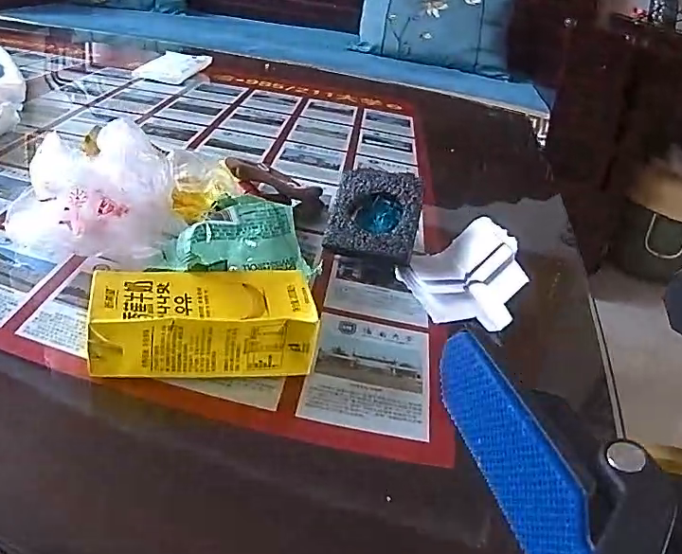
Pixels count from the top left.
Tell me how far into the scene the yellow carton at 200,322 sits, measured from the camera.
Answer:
About 28.7 centimetres from the camera.
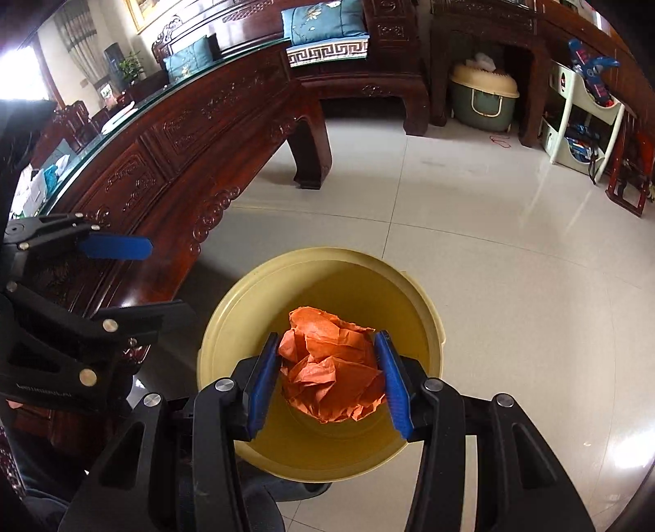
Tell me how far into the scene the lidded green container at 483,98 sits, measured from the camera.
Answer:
About 73.5 centimetres from the camera.
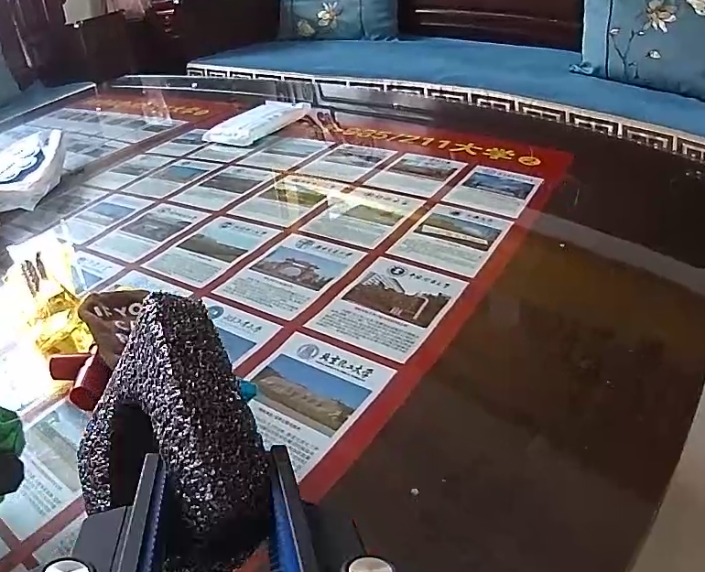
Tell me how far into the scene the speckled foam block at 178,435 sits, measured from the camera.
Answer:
About 11.3 centimetres from the camera.
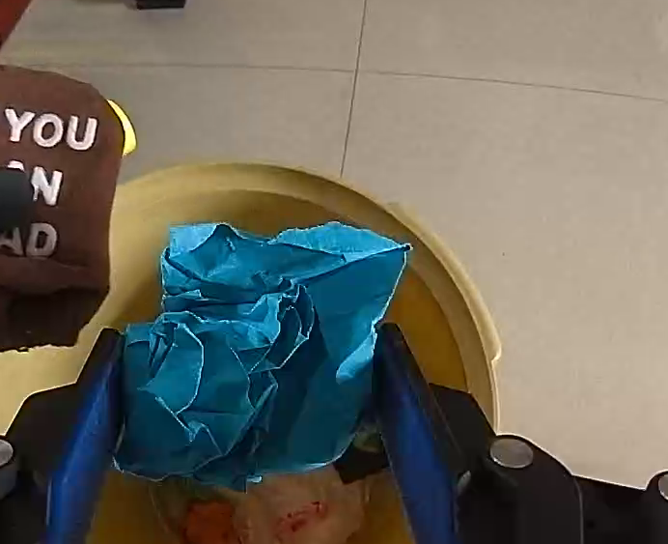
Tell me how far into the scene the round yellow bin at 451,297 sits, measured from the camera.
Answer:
About 29.6 centimetres from the camera.
